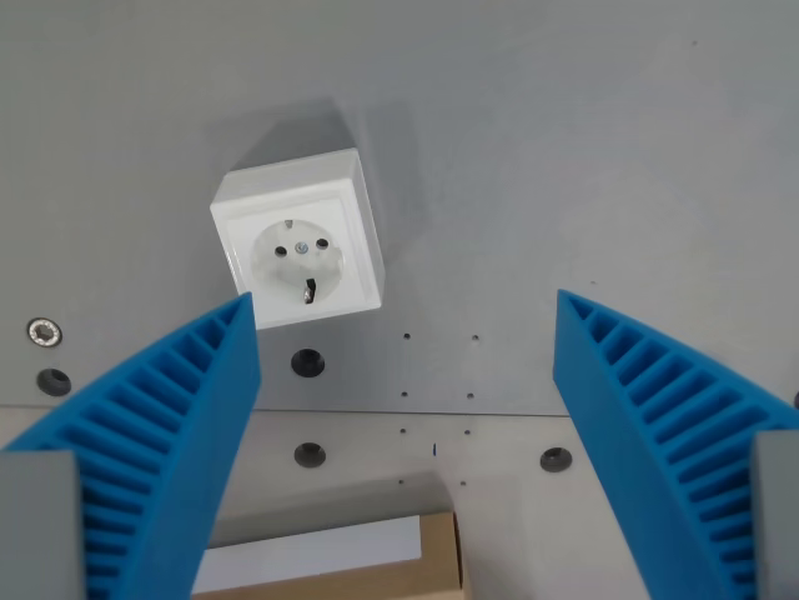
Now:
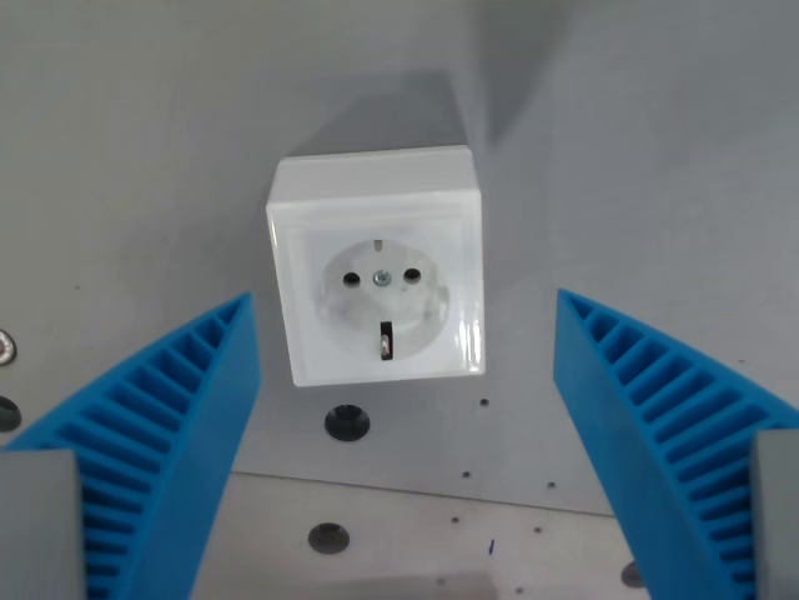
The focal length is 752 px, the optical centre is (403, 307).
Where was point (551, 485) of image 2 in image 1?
[470, 396]
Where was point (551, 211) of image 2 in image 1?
[426, 187]
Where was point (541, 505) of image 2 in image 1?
[466, 412]
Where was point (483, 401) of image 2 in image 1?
[406, 336]
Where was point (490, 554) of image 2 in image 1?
[434, 455]
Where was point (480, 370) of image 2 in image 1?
[377, 305]
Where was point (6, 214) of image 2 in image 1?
[43, 235]
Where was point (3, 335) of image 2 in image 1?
[50, 323]
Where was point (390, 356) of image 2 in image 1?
[311, 301]
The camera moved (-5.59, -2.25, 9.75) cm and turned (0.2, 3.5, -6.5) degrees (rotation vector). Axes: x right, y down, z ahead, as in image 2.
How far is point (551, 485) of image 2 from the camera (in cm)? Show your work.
In image 1: (470, 396)
Lens distortion: small
Without the rotation = (470, 396) rotated by (-0.2, -3.5, 6.5) degrees = (413, 403)
Disparity in x = 413 - 551 = -138 px
Pixels from centre = 413 - 403 = 10 px
Depth = (focal length * move right - pixels from centre * move ahead) / disparity = (752 * (-5.59) - 10 * 9.75) / (-138) = (-4203.68 - 97.5) / (-138) = -4301.18 / (-138) = 31.2 cm
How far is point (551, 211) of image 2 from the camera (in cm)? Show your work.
In image 1: (426, 187)
Lens distortion: small
Without the rotation = (426, 187) rotated by (-0.2, -3.5, 6.5) degrees = (393, 191)
Disparity in x = 393 - 551 = -158 px
Pixels from centre = 393 - 403 = -10 px
Depth = (focal length * move right - pixels from centre * move ahead) / disparity = (752 * (-5.59) - (-10) * 9.75) / (-158) = (-4203.68 - (-97.5)) / (-158) = -4106.18 / (-158) = 26.0 cm
